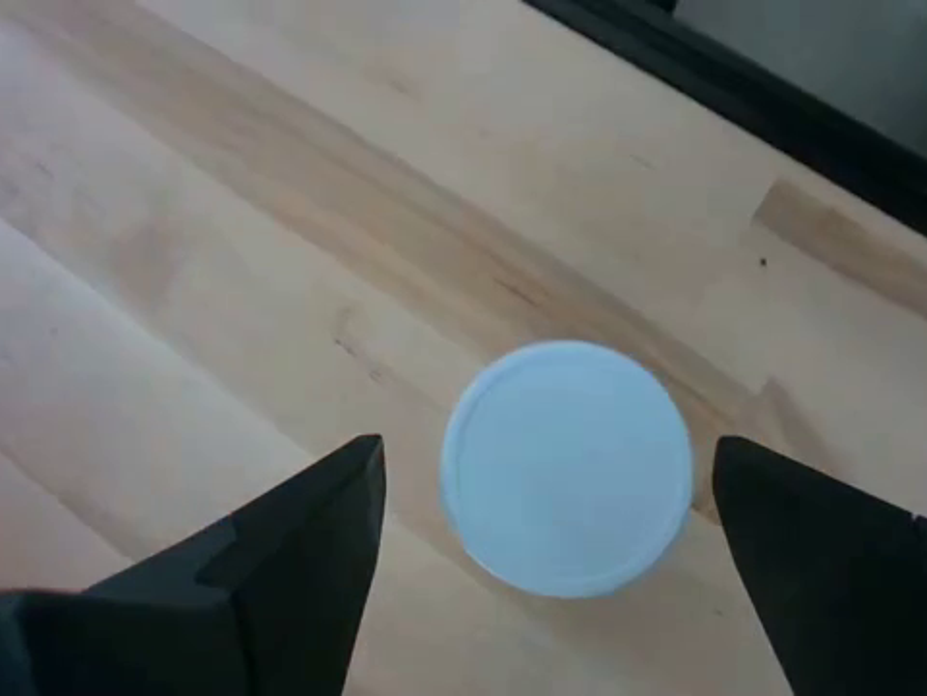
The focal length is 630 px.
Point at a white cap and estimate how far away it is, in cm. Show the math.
Location: (564, 470)
Endpoints: (566, 343), (566, 596)
Apparent size = 596 - 343 = 253 px
Physical size ≈ 3.5 cm
Depth = focal length × physical size / apparent size = 630 × 3.5 / 253 = 8.7 cm
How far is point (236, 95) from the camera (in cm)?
18.1
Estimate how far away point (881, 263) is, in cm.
17.1
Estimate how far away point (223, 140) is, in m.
0.18
